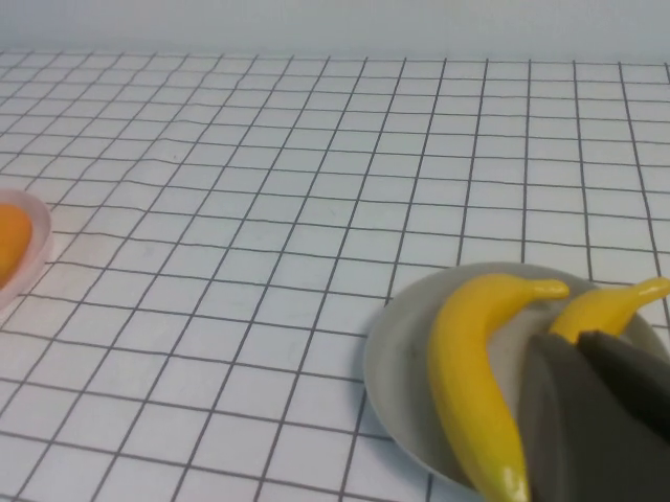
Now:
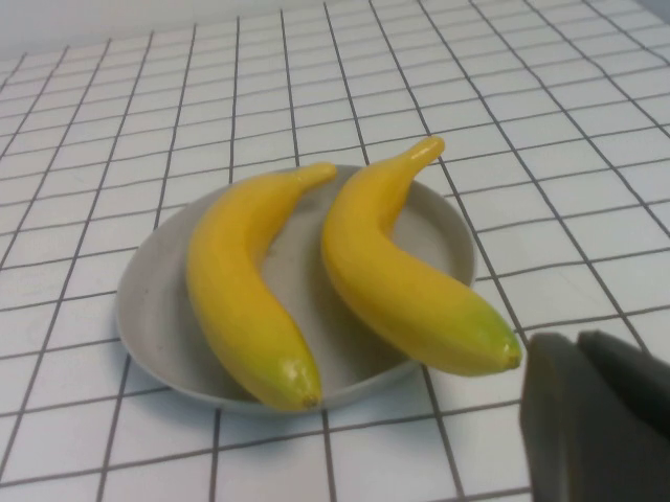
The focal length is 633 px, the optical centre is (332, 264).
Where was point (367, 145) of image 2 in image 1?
[593, 248]
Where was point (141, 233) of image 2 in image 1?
[380, 283]
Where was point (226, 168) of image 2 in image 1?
[457, 236]
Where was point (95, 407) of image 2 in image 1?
[336, 436]
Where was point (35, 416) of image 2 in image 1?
[291, 429]
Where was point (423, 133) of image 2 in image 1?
[649, 249]
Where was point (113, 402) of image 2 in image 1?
[350, 437]
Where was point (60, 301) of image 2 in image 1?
[313, 331]
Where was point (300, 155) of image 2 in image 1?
[527, 241]
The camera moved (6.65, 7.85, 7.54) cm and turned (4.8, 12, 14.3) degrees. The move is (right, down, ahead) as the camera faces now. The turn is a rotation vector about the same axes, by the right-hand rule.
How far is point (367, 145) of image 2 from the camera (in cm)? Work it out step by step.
Match in image 1: (593, 248)
Lens distortion: small
Corrected for the turn = (593, 248) rotated by (-4.8, -12, -14.3) degrees = (444, 256)
Disparity in y = 256 - 145 = 111 px
Pixels from centre = 256 - 264 = -8 px
Depth = (focal length * move down - pixels from centre * move ahead) / disparity = (633 * 7.85 - (-8) * 7.54) / 111 = (4969.05 - (-60.32)) / 111 = 5029.37 / 111 = 45.3 cm
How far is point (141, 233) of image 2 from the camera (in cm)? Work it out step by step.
Match in image 1: (380, 283)
Lens distortion: small
Corrected for the turn = (380, 283) rotated by (-4.8, -12, -14.3) degrees = (258, 340)
Disparity in x = 258 - 141 = 117 px
Pixels from centre = 258 - 332 = -74 px
Depth = (focal length * move right - pixels from centre * move ahead) / disparity = (633 * 6.65 - (-74) * 7.54) / 117 = (4209.45 - (-557.96)) / 117 = 4767.41 / 117 = 40.7 cm
